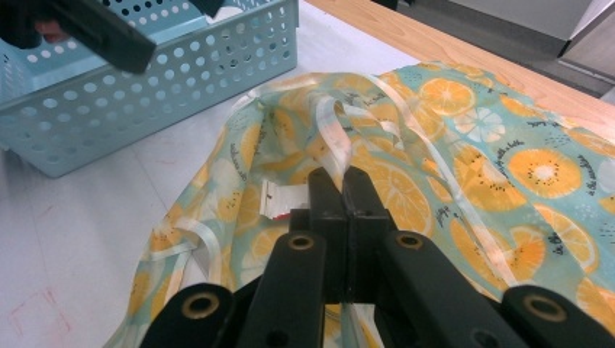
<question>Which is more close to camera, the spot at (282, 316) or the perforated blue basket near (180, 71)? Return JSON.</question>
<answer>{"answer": "spot at (282, 316)"}</answer>
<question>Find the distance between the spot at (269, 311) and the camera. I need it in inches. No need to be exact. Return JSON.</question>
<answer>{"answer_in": 2}</answer>
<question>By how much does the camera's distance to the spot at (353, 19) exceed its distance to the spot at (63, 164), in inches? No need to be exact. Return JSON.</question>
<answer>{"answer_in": 7}</answer>
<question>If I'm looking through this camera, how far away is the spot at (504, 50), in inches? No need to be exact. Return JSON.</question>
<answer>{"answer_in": 55}</answer>
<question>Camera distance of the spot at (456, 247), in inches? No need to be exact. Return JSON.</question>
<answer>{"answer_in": 8}</answer>
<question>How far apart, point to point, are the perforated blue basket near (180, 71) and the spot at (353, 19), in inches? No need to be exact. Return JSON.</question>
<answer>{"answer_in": 11}</answer>
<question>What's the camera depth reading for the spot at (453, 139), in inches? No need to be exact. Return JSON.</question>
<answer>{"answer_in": 11}</answer>
